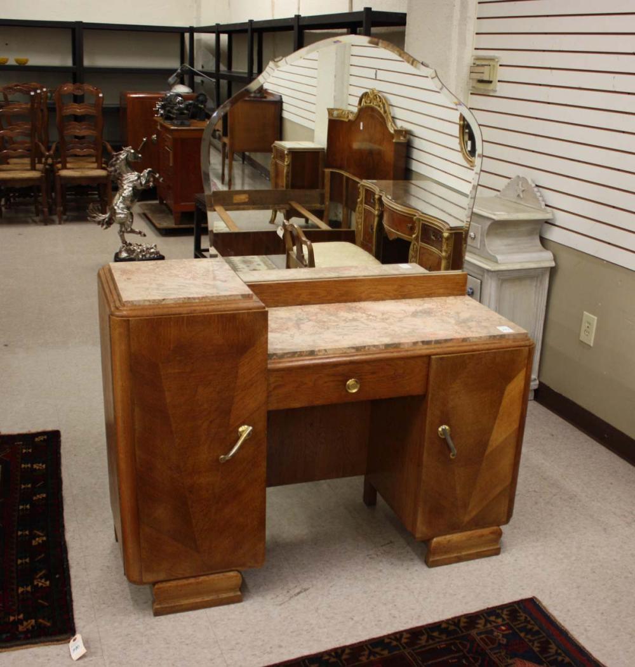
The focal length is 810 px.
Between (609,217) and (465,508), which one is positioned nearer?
(465,508)

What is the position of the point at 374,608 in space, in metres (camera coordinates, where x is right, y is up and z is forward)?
(0.16, -0.78, 2.31)

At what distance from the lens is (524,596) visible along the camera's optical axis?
2385mm

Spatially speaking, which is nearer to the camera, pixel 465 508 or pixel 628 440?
pixel 465 508

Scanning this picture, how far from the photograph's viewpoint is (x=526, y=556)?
8.45 feet

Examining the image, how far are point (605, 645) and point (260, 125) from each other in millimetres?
1918

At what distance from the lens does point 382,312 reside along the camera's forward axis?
8.07 ft

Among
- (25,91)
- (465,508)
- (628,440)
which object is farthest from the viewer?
(25,91)

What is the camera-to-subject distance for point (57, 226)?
22.8 ft

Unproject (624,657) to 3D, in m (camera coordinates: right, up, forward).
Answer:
(0.82, -0.86, 2.15)

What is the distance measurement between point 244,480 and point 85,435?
134cm

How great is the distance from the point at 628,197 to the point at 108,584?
2356mm

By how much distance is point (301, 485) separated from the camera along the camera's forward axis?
117 inches

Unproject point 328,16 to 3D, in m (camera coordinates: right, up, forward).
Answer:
(0.06, 1.83, 4.68)

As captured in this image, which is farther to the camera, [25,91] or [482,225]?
[25,91]

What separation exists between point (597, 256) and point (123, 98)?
608 centimetres

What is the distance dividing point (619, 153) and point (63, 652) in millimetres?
2630

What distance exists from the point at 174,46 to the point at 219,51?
1634 mm

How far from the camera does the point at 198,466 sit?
2117mm

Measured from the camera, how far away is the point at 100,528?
2660 mm

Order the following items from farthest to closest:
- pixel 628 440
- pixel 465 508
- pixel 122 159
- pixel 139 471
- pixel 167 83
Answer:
pixel 167 83 > pixel 122 159 > pixel 628 440 > pixel 465 508 > pixel 139 471

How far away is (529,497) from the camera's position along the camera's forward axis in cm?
295

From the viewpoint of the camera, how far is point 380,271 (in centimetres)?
261
